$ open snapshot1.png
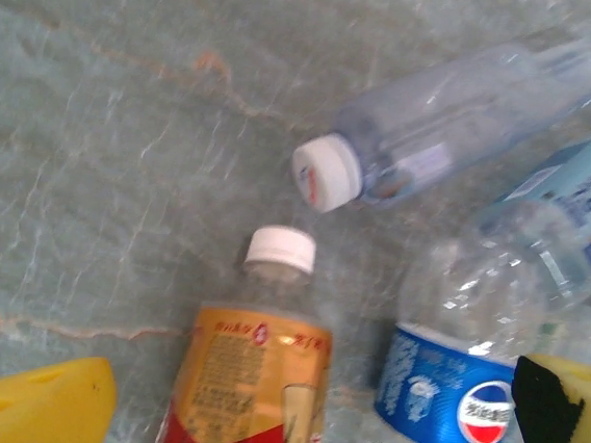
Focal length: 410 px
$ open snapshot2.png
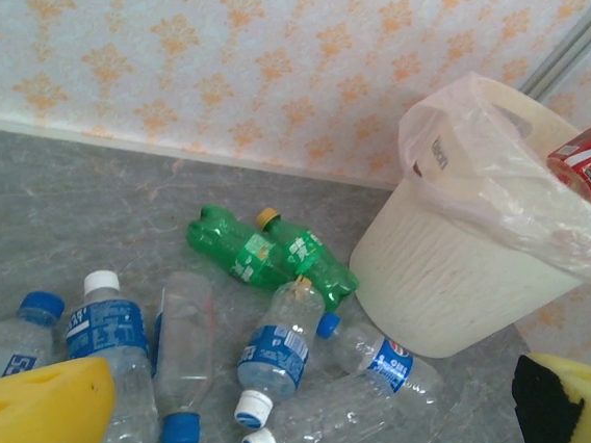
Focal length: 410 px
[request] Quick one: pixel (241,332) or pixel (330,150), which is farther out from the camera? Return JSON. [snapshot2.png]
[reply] {"value": "pixel (330,150)"}
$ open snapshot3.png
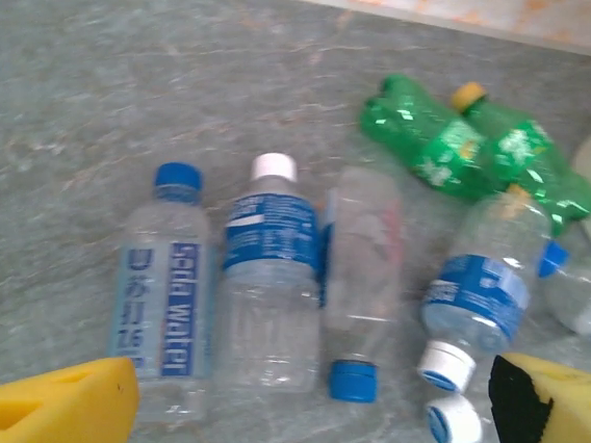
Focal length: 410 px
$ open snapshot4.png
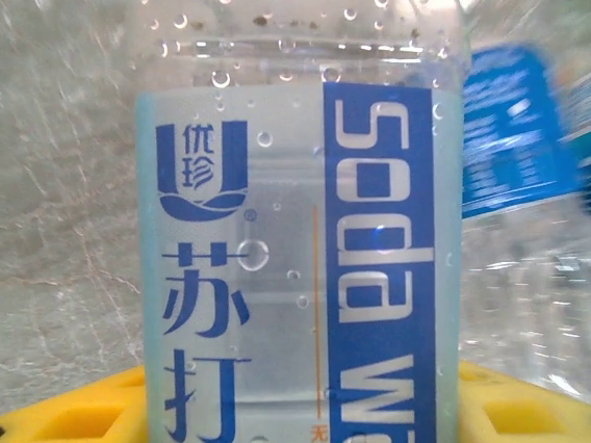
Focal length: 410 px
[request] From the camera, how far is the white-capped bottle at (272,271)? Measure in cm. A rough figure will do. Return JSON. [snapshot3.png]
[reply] {"value_cm": 25}
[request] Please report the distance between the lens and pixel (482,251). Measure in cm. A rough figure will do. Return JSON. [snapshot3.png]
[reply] {"value_cm": 29}
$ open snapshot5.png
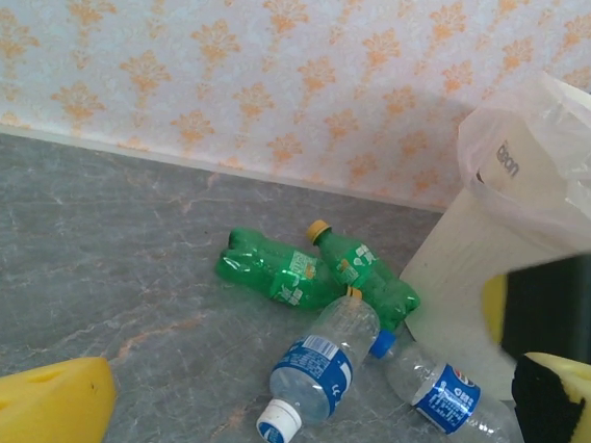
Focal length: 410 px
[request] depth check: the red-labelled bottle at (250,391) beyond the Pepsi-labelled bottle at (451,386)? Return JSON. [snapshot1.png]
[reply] {"value": false}
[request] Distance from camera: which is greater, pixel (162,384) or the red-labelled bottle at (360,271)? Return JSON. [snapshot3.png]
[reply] {"value": "red-labelled bottle at (360,271)"}
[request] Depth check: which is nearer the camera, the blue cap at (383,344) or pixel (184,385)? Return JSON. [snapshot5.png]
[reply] {"value": "pixel (184,385)"}
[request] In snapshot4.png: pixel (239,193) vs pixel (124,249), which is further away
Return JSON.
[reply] {"value": "pixel (124,249)"}
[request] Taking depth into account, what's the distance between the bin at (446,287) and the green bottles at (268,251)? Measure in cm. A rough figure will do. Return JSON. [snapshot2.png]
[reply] {"value_cm": 21}
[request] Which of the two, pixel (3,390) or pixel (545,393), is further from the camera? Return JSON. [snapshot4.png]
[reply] {"value": "pixel (3,390)"}
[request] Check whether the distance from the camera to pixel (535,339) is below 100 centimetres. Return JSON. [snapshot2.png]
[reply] {"value": true}
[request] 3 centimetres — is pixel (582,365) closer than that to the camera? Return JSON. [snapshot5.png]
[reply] {"value": false}
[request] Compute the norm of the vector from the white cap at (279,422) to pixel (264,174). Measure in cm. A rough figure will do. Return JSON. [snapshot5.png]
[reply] {"value_cm": 41}
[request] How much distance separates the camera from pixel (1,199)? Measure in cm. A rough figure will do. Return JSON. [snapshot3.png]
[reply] {"value_cm": 29}
